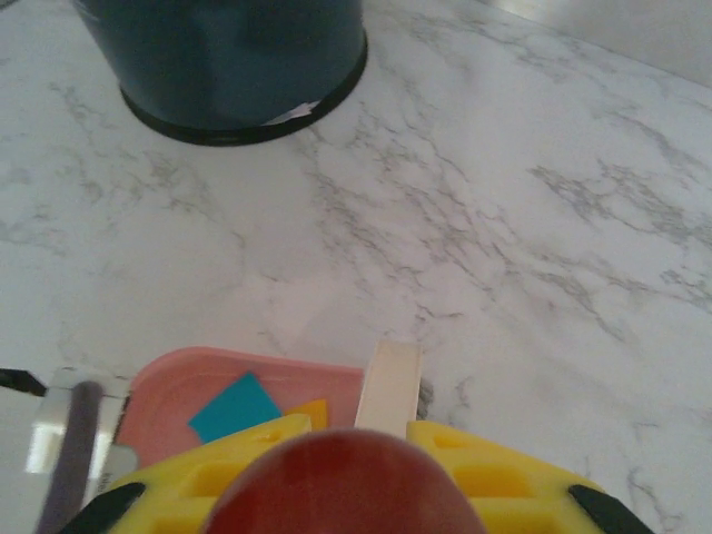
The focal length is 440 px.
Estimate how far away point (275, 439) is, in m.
0.08
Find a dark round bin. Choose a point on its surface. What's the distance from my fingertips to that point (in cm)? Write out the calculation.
Where the fingertips would meet: pixel (358, 439), depth ≈ 9.3 cm
Dark round bin: pixel (211, 71), depth ≈ 30.4 cm
Ahead = object depth - fingertip depth = 30.4 - 9.3 = 21.1 cm
Right of the fingertips ≈ -10.1 cm
Down from the fingertips ≈ -17.5 cm
Distance = sqrt(ahead^2 + right^2 + down^2) = sqrt(21.1^2 + (-10.1)^2 + (-17.5)^2) = 29.2 cm
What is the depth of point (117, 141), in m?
0.37
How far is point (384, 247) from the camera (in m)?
0.31
